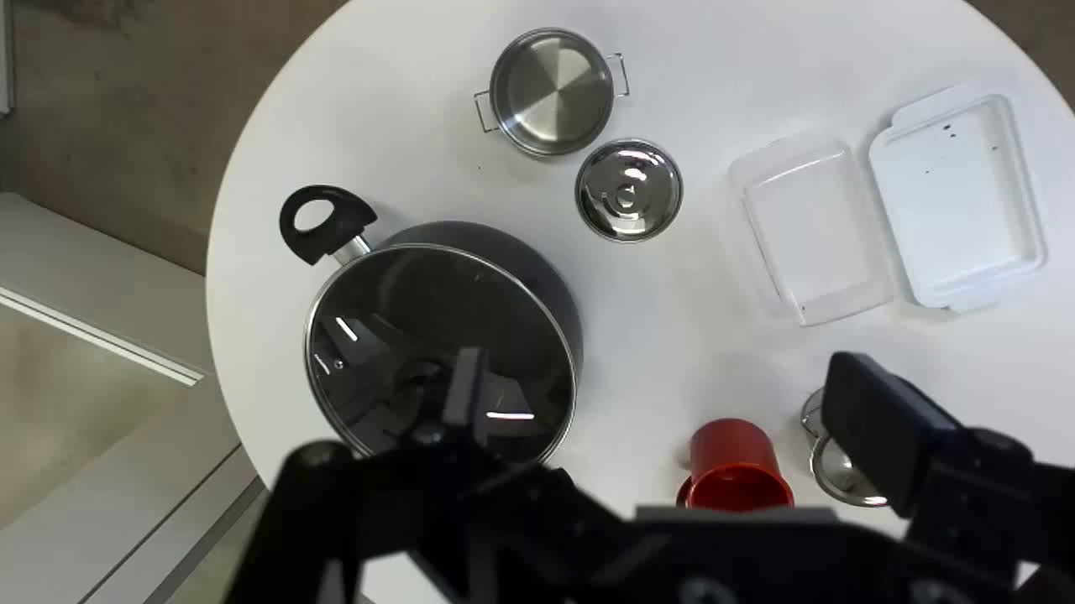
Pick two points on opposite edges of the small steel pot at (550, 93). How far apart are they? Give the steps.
Real span ≈ 10.5 cm
Edge pixels: (494, 64), (607, 120)
Span in pixels = √((607 − 494)² + (120 − 64)²) = 126 px
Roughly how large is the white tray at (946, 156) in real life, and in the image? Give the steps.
Real span ≈ 18.0 cm
Edge pixels: (930, 96), (992, 302)
Span in pixels = √((992 − 930)² + (302 − 96)²) = 215 px
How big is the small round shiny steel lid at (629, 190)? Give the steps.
Real span ≈ 9.4 cm
Edge pixels: (575, 190), (681, 190)
Span in pixels = 681 − 575 = 106 px
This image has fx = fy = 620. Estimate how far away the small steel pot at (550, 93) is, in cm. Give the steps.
Distance from the camera = focal length × real span / span in pixels = 620 × 10.5 / 126 = 51.7 cm
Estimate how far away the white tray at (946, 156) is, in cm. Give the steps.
Distance from the camera = focal length × real span / span in pixels = 620 × 18.0 / 215 = 51.9 cm
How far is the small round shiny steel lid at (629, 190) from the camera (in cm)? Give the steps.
Distance from the camera = focal length × real span / span in pixels = 620 × 9.4 / 106 = 55.0 cm
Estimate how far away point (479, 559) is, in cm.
9.8
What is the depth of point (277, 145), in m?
0.607
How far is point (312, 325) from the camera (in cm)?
58.1
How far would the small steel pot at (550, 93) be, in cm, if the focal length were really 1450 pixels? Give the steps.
Distance from the camera = focal length × real span / span in pixels = 1450 × 10.5 / 126 = 120.8 cm
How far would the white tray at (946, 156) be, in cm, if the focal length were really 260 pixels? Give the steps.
Distance from the camera = focal length × real span / span in pixels = 260 × 18.0 / 215 = 21.8 cm
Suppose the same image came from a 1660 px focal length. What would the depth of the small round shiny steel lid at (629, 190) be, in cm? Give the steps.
Distance from the camera = focal length × real span / span in pixels = 1660 × 9.4 / 106 = 147.2 cm
